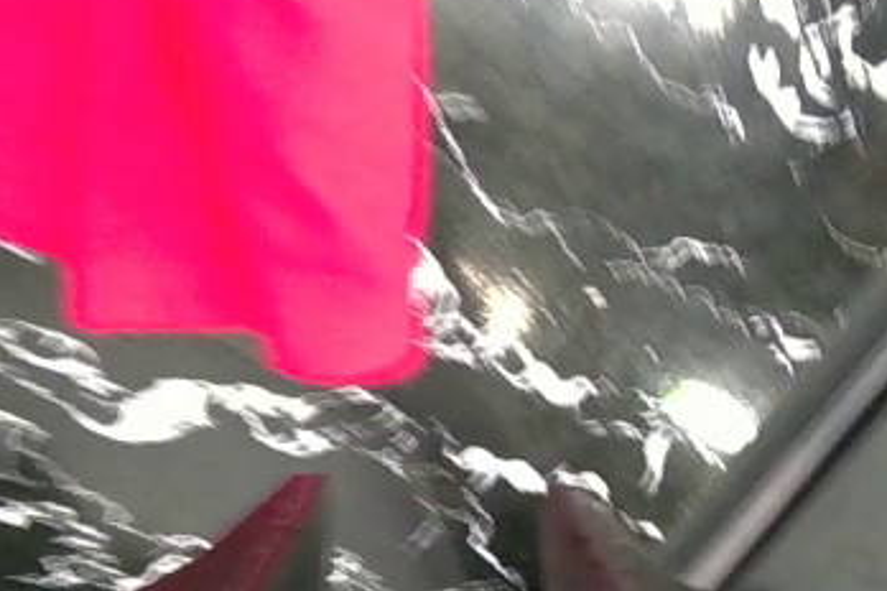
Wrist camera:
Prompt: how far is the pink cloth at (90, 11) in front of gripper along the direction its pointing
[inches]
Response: 4.9 inches.

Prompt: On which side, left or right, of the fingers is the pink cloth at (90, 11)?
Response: Left.

